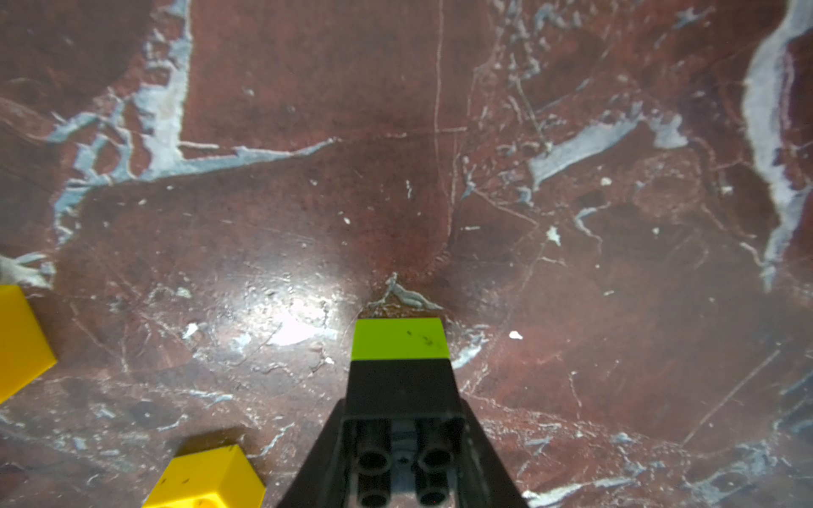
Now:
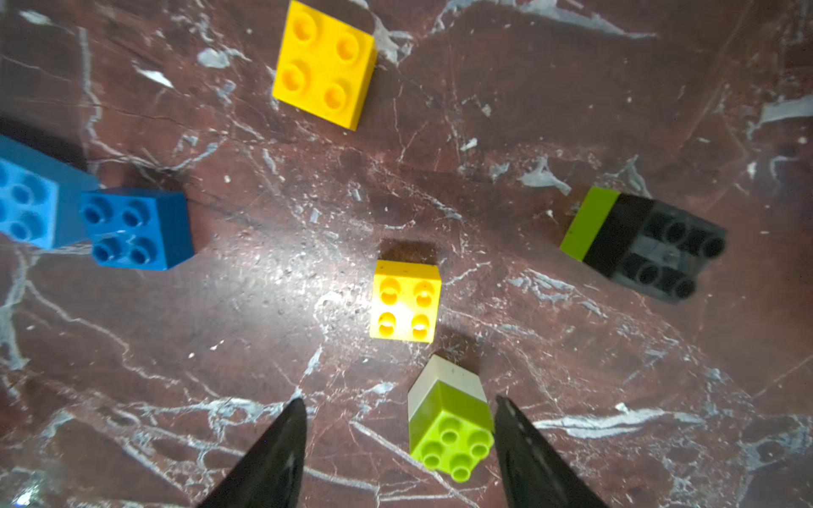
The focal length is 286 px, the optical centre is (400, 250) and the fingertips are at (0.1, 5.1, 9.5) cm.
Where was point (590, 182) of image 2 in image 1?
[355, 317]
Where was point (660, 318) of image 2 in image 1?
[525, 411]
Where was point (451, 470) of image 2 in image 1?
out of view
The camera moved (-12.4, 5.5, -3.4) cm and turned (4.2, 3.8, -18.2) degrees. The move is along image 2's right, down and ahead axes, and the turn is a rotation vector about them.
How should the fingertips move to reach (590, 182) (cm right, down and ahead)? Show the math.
Same point in image 1: (355, 317)
Lens distortion: small
Without the rotation = (355, 317) rotated by (-4.2, -3.8, 18.2) degrees = (312, 319)
Shift in x = 312 − 590 = -278 px
Pixels from centre = 312 − 400 = -88 px
Depth = (focal length × move right − pixels from centre × move ahead) ÷ shift = (286 × (-12.4) − (-88) × (-3.4)) ÷ (-278) = (-3546.4 − 299.2) ÷ (-278) = -3845.6 ÷ (-278) = 13.8 cm
Right of the camera ≈ 9.2 cm
Down from the camera ≈ -3.0 cm
From the fingertips = (right, down, depth) − fingertips = (9.2, -3.0, 13.8) − (0.1, 5.1, 9.5) = (9.1, -8.1, 4.3) cm
Would closing now pinch that exact spot? no
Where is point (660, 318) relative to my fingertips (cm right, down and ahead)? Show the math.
Same point in image 1: (525, 411)
Lens distortion: small
Without the rotation = (525, 411) rotated by (-4.2, -3.8, 18.2) degrees = (448, 465)
Shift in x = 448 − 660 = -212 px
Pixels from centre = 448 − 400 = 48 px
Depth = (focal length × move right − pixels from centre × move ahead) ÷ shift = (286 × (-12.4) − 48 × (-3.4)) ÷ (-212) = (-3546.4 − (-163.2)) ÷ (-212) = -3383.2 ÷ (-212) = 16.0 cm
Right of the camera ≈ 14.6 cm
Down from the camera ≈ 3.6 cm
From the fingertips = (right, down, depth) − fingertips = (14.6, 3.6, 16.0) − (0.1, 5.1, 9.5) = (14.5, -1.5, 6.5) cm
Would closing now pinch that exact spot? no
